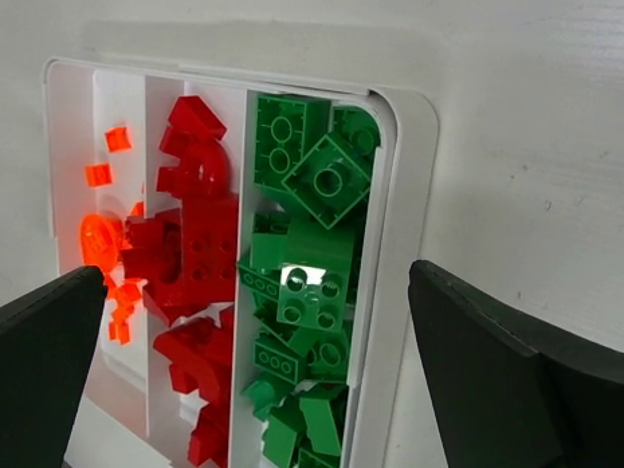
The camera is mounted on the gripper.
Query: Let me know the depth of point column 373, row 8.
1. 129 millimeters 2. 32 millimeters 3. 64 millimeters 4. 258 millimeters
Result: 4.
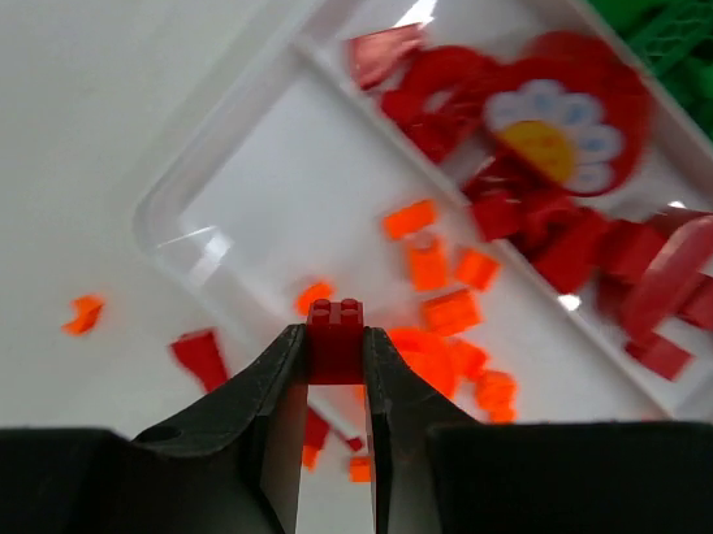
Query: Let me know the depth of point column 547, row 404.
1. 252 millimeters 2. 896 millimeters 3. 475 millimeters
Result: 1.
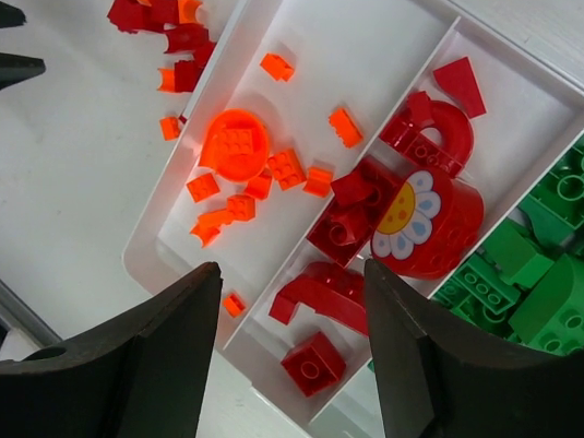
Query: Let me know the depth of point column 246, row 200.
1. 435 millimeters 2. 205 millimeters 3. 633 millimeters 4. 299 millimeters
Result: 4.
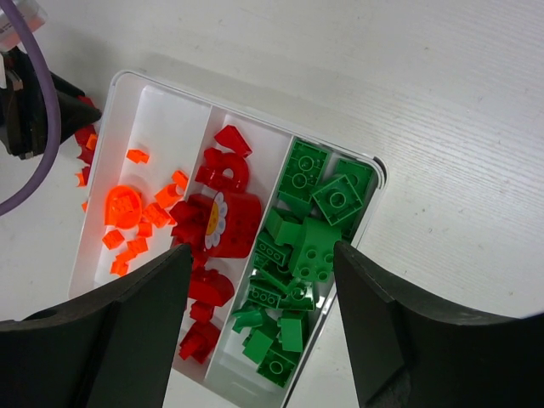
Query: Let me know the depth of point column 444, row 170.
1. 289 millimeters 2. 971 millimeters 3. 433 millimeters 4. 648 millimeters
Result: 1.
